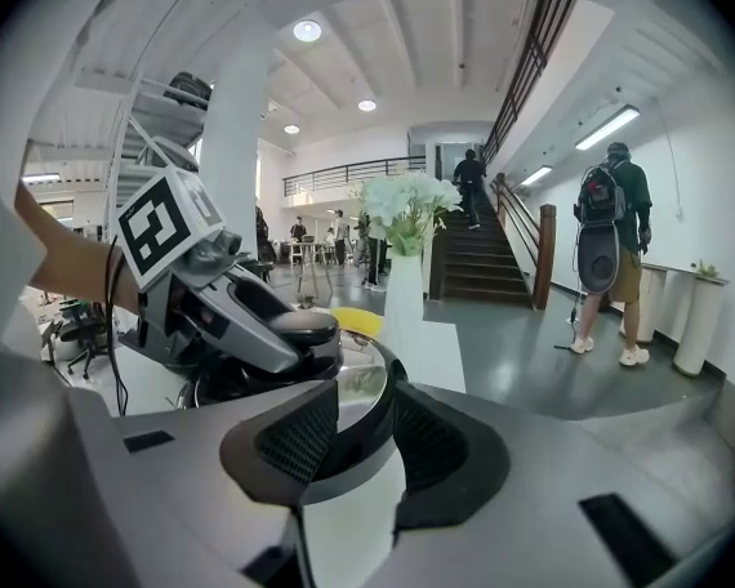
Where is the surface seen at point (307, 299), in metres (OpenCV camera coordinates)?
(-0.186, 0.019, 0.592)

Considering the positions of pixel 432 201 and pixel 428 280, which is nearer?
pixel 432 201

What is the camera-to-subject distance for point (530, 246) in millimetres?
2381

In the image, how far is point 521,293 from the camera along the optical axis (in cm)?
220.5

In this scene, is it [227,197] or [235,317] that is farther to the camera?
[227,197]

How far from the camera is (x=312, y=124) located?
19.168 feet

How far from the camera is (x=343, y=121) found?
5.66 metres

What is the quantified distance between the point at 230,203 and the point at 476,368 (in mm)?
1798

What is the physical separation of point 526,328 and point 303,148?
865.1 centimetres

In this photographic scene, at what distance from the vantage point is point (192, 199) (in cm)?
11.3

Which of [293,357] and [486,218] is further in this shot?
[486,218]

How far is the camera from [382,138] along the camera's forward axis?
573.2 cm

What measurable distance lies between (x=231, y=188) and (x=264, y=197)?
6770 mm

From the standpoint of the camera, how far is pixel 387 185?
25.6 cm

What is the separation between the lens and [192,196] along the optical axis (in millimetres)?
114

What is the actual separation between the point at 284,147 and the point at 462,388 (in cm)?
901.8

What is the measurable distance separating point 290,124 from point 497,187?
7.24 meters

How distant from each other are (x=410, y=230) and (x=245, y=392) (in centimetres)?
29.6

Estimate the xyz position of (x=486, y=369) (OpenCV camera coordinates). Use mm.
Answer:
(812, 520, 1172)

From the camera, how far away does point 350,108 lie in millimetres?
5366

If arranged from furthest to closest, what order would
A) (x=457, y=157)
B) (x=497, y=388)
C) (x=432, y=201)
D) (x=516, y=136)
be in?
(x=457, y=157), (x=516, y=136), (x=497, y=388), (x=432, y=201)

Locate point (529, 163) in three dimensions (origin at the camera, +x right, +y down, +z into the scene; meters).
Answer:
(3.217, -2.559, 2.731)

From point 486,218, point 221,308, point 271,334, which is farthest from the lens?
point 486,218
